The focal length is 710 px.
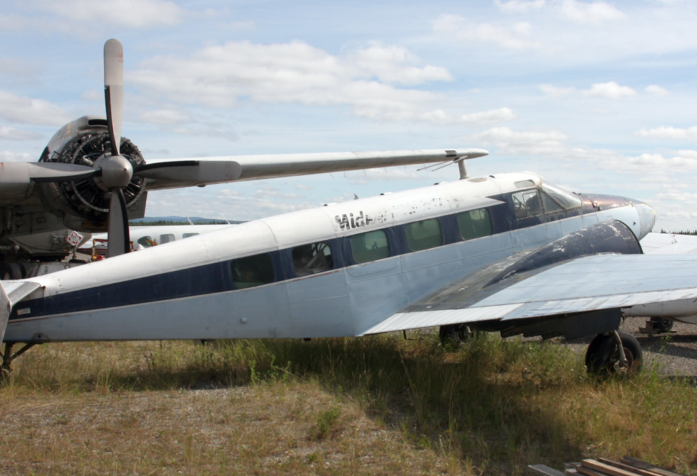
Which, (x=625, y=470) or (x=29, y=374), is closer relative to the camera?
(x=625, y=470)

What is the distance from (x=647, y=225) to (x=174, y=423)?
34.6 ft

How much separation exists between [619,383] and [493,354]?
2633 millimetres

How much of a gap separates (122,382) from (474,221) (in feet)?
20.9

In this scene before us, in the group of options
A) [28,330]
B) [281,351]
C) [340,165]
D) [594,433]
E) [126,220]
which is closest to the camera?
[594,433]

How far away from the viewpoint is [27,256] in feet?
66.4

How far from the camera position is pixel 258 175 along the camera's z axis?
1831 centimetres

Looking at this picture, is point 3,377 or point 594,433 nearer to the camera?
point 594,433

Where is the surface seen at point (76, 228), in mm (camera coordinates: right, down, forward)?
(-6413, -203, 17061)

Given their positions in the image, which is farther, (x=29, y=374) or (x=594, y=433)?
(x=29, y=374)

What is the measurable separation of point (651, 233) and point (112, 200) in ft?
40.8

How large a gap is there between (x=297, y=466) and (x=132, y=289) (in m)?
4.22

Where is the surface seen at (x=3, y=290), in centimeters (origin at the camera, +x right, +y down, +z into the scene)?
(-437, 68, 915)

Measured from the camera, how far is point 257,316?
1071 centimetres

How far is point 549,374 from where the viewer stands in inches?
455

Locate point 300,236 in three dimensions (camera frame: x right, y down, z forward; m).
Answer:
(-0.74, -0.01, 11.06)

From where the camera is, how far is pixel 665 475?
6331mm

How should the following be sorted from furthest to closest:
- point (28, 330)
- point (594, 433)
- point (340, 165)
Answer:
point (340, 165), point (28, 330), point (594, 433)

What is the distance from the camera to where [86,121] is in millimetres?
16660

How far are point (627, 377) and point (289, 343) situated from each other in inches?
237

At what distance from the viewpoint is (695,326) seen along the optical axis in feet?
63.6

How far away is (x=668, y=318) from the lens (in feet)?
56.8

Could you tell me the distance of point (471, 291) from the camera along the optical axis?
11.3 meters
